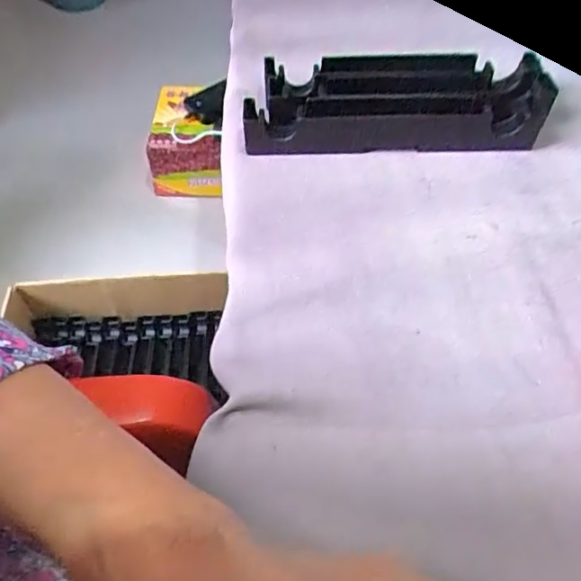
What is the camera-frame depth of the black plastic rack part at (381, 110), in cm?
39.0
